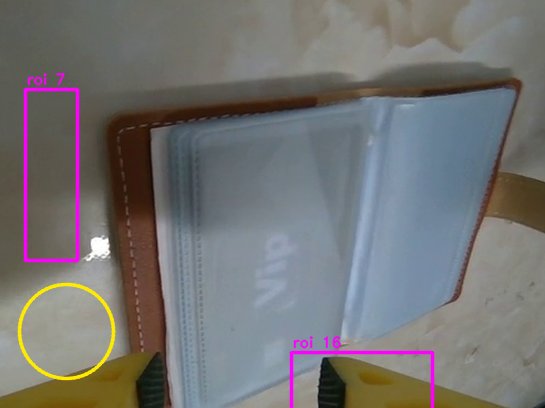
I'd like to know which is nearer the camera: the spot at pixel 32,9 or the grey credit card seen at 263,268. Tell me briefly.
The spot at pixel 32,9 is closer to the camera.
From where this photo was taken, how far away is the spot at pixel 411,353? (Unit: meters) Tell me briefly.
0.225 m, roughly.
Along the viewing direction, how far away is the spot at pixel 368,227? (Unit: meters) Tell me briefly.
About 0.148 m from the camera.
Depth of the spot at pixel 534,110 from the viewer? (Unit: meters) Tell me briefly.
I'd say 0.199 m.
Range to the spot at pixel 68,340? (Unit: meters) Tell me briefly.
It's about 0.112 m away.
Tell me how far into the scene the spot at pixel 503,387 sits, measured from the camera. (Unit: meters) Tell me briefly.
The camera is 0.326 m from the spot at pixel 503,387.
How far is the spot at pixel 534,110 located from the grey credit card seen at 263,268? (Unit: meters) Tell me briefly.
Straight line: 0.149 m.
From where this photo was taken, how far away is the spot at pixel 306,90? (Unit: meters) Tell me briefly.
It's 0.126 m away.
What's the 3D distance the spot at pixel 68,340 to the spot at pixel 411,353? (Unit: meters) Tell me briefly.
The distance is about 0.173 m.
